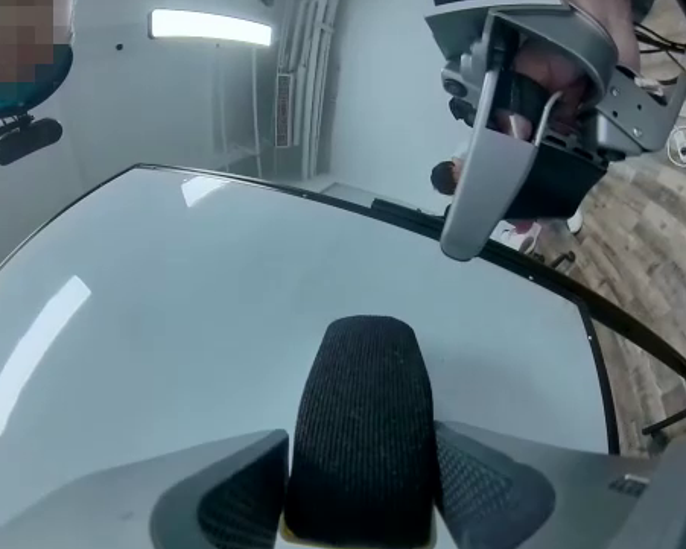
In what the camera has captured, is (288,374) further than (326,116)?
No

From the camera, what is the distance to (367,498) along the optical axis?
0.191 ft

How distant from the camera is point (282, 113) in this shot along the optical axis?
9.149ft

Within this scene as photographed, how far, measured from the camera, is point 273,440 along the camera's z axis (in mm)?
81

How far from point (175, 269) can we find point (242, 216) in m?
0.101

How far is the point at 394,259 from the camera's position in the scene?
0.759ft

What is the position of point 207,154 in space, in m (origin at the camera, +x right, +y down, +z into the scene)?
(-1.589, -1.458, 2.449)

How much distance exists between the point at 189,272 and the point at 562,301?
419 millimetres

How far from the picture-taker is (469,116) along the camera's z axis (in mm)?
1844

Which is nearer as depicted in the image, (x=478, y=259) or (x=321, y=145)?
(x=478, y=259)

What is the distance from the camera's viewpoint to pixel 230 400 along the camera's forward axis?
11.7 centimetres

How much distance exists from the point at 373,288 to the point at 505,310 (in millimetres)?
138

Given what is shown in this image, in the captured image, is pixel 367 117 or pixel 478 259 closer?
pixel 478 259

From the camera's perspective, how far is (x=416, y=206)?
10.541 ft

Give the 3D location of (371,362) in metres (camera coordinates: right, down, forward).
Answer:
(0.014, 0.042, 0.104)

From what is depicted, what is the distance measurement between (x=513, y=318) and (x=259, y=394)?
9.11 inches

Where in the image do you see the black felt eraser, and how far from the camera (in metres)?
(362,422), 0.083 metres

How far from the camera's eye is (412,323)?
173mm
